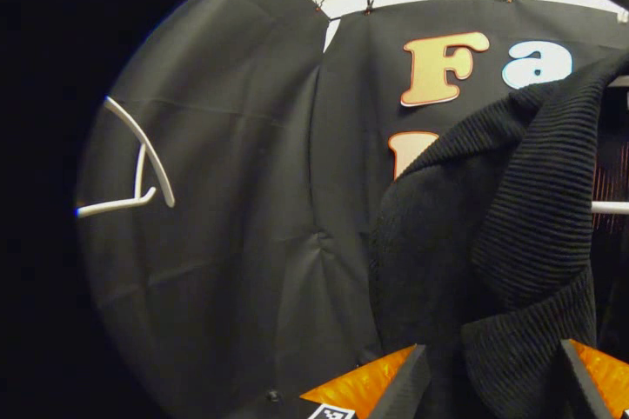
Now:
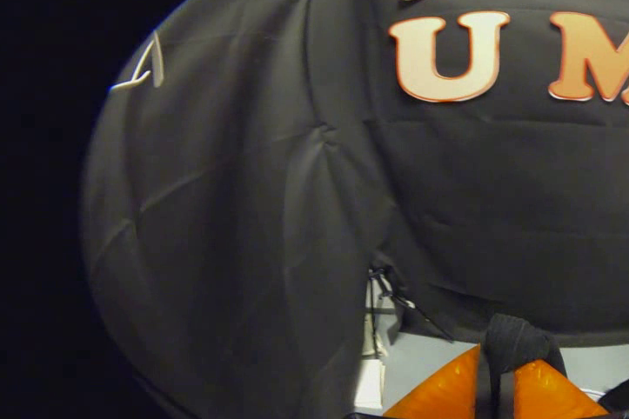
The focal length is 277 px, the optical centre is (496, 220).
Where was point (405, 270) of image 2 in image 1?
hidden
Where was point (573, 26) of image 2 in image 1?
hidden
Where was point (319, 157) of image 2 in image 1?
[316, 263]
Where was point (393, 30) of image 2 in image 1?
[392, 142]
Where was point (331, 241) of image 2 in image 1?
[322, 339]
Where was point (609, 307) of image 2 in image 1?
hidden
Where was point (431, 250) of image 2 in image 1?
hidden
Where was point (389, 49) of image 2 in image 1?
[387, 163]
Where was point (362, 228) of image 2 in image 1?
[352, 330]
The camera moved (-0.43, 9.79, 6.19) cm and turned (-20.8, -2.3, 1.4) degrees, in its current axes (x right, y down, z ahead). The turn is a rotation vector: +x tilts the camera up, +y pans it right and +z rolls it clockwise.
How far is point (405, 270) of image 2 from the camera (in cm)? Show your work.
Same point in image 1: hidden, so can't triangulate
Depth: about 100.2 cm
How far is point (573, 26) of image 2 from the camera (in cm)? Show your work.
Same point in image 1: hidden, so can't triangulate
Depth: about 52.2 cm
